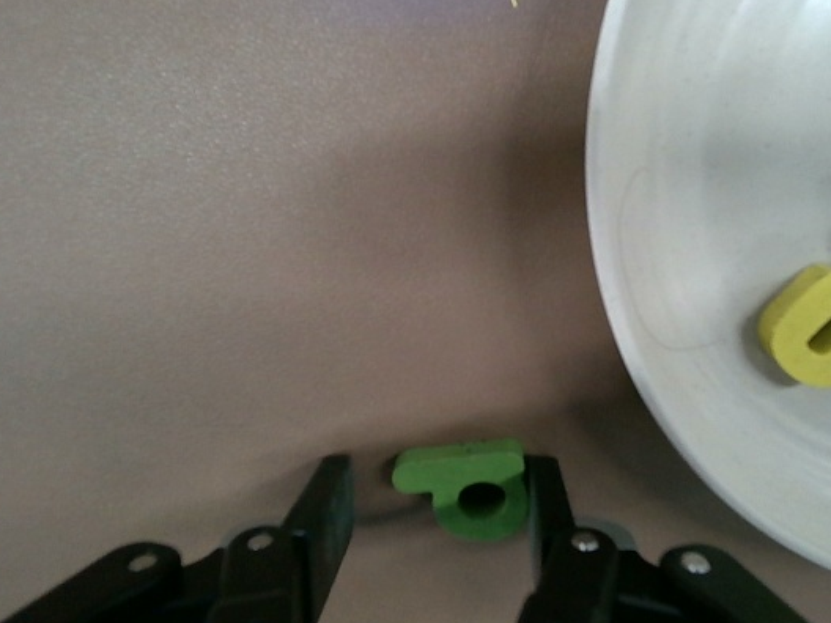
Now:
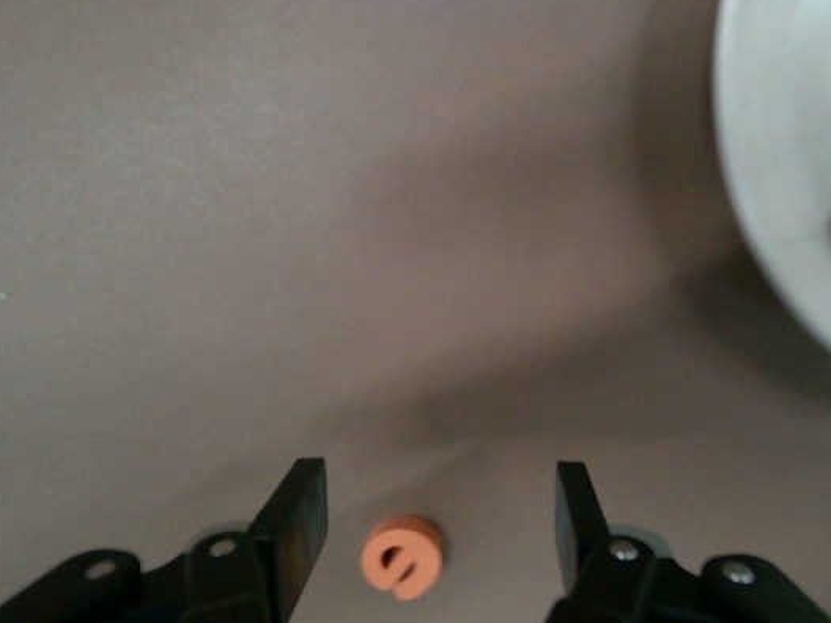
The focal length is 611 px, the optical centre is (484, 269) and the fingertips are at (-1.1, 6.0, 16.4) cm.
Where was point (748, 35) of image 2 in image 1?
[649, 79]
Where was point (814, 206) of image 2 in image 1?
[727, 303]
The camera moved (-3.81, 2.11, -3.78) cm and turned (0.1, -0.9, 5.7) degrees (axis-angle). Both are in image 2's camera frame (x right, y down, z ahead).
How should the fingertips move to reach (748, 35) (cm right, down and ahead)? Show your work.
Match in image 1: (649, 79)
Lens distortion: small
Corrected for the turn = (649, 79) rotated by (-0.1, 0.9, -5.7) degrees = (639, 63)
Shift in x = 639 - 748 = -109 px
Pixels from centre = 639 - 484 = 155 px
Depth = (focal length * move right - pixels from centre * move ahead) / shift = (611 * (-3.81) - 155 * (-3.78)) / (-109) = (-2327.91 - (-585.9)) / (-109) = -1742.01 / (-109) = 16.0 cm
Right of the camera = (x - centre x) * depth / focal length = (748 - 484) * 16.0 / 611 = 6.9 cm
Down from the camera = (y - centre y) * depth / focal length = (35 - 269) * 16.0 / 611 = -6.1 cm
From the fingertips = (right, down, depth) - fingertips = (6.9, -6.1, 16.0) - (-1.1, 6.0, 16.4) = (8.0, -12.1, -0.4) cm
Between the fingers? no
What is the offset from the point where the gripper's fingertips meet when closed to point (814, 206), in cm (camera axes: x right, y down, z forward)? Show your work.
Match in image 1: (727, 303)
Lens distortion: small
Corrected for the turn = (727, 303) rotated by (-0.1, 0.9, -5.7) degrees = (740, 279)
Shift in x = 740 - 814 = -74 px
Pixels from centre = 740 - 484 = 256 px
Depth = (focal length * move right - pixels from centre * move ahead) / shift = (611 * (-3.81) - 256 * (-3.78)) / (-74) = (-2327.91 - (-967.68)) / (-74) = -1360.23 / (-74) = 18.4 cm
Right of the camera = (x - centre x) * depth / focal length = (814 - 484) * 18.4 / 611 = 9.9 cm
Down from the camera = (y - centre y) * depth / focal length = (206 - 269) * 18.4 / 611 = -1.9 cm
From the fingertips = (right, down, depth) - fingertips = (9.9, -1.9, 18.4) - (-1.1, 6.0, 16.4) = (11.0, -7.9, 2.0) cm
Between the fingers? no
